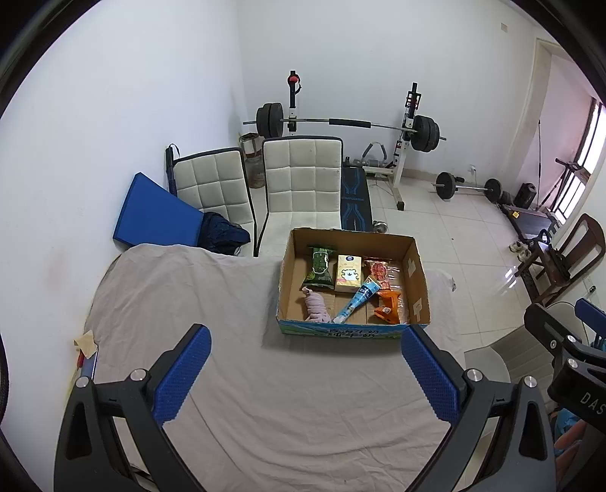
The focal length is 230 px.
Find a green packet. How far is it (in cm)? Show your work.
Location: (320, 277)
Opposite edges: (317, 287), (319, 246)
Size in the image = sqrt((319 - 317)^2 + (287 - 246)^2) = 41 px
Real size: about 10.5 cm
Depth = focal length * real size / size in the image = 230 * 10.5 / 41 = 58.9 cm
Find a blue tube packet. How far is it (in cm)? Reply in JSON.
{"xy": [371, 286], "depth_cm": 54.5}
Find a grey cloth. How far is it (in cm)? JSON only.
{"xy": [276, 412], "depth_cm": 40.9}
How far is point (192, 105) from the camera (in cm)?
98.7
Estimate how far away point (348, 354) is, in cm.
49.4
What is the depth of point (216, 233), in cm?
104.5
